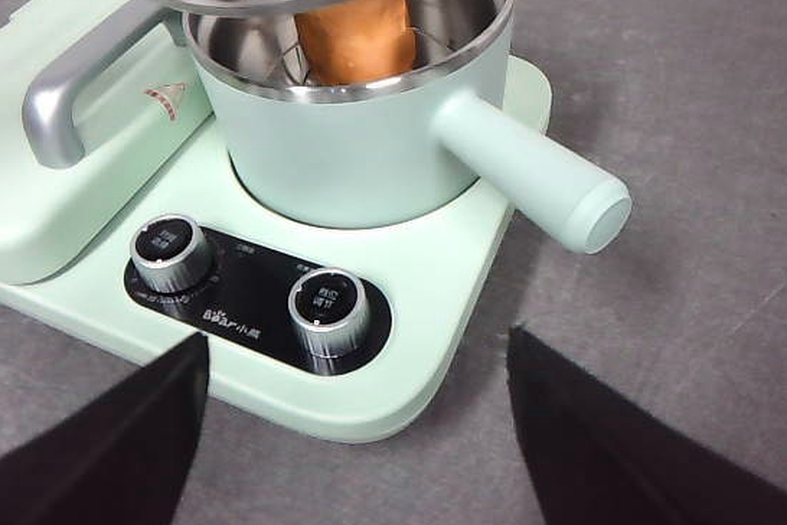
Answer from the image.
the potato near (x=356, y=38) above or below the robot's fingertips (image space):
Above
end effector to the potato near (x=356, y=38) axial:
20 cm
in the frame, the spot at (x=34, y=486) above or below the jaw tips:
Below
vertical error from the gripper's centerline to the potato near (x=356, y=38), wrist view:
Up by 3 cm
